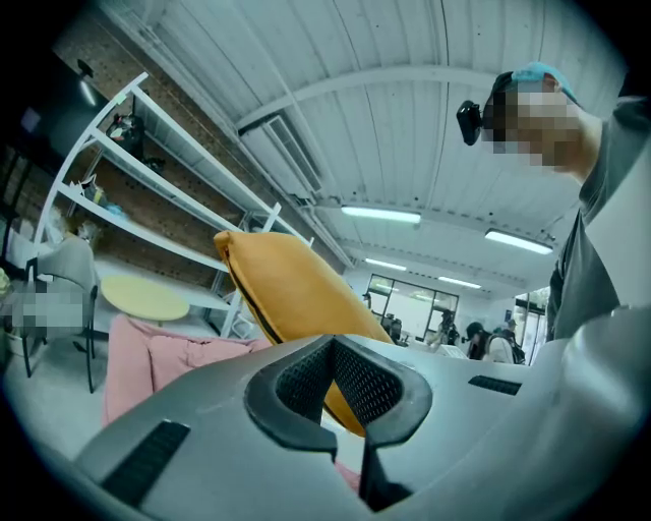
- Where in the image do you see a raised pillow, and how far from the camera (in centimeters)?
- x=294, y=290, 19 cm
